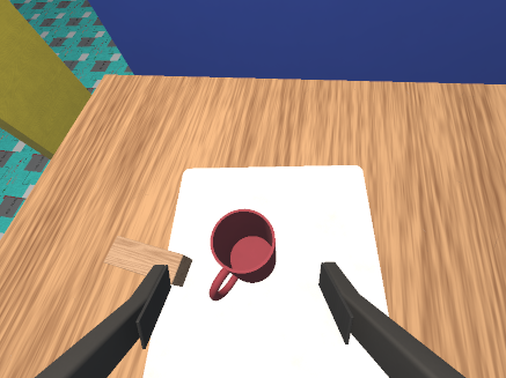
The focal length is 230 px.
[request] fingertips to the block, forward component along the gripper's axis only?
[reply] Something like 0.172 metres.
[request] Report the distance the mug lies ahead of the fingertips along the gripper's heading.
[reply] 0.195 metres from the fingertips.
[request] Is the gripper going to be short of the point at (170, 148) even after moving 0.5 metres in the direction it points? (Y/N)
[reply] N
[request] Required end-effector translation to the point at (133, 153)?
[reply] It needs 0.221 metres left, 0.014 metres up and 0.365 metres forward.
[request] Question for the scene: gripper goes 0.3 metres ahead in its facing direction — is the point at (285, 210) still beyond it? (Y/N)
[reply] N
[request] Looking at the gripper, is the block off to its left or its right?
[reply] Left for the block.
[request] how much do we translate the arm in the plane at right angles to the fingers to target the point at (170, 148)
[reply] About 0.144 metres left and 0.023 metres up.
